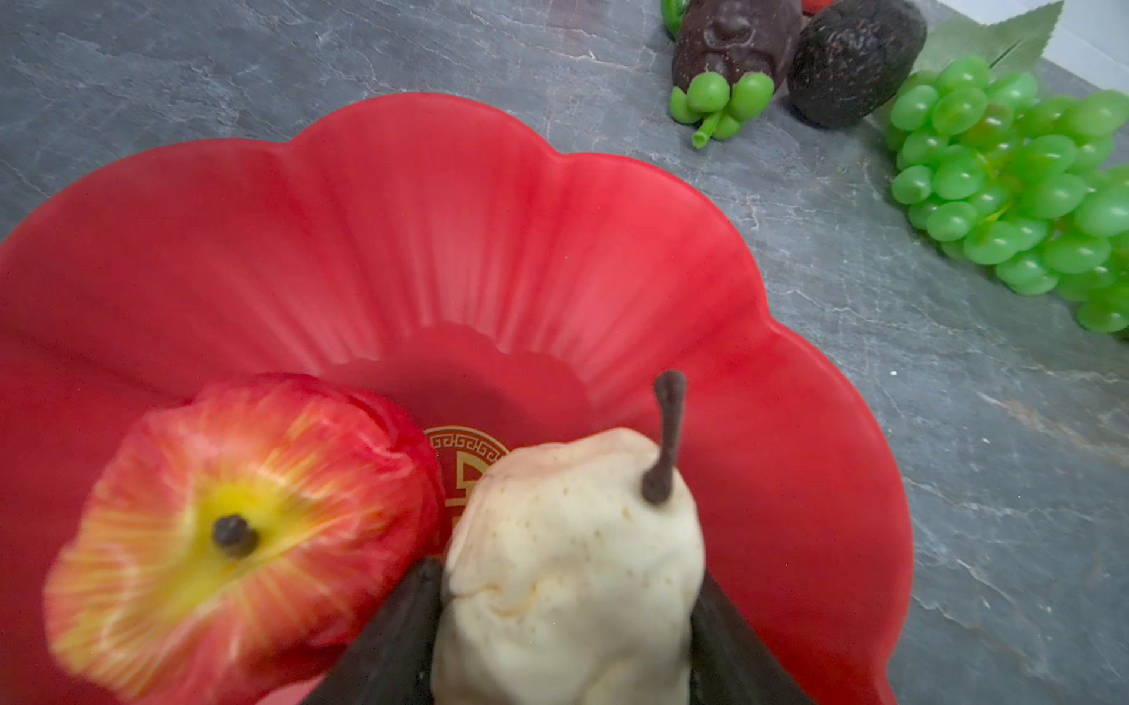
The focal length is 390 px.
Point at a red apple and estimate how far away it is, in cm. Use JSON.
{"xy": [244, 524], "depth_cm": 7.1}
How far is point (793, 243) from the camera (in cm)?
20.6
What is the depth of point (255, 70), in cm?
19.8
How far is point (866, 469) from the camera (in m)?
0.114
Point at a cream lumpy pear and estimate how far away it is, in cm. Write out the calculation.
Location: (581, 519)
Endpoints: (453, 539), (702, 539)
Span in the image = 702 - 453 = 249 px
Real span ~ 5.0 cm
Distance from the camera = focal length * real span / span in the image = 390 * 5.0 / 249 = 7.8 cm
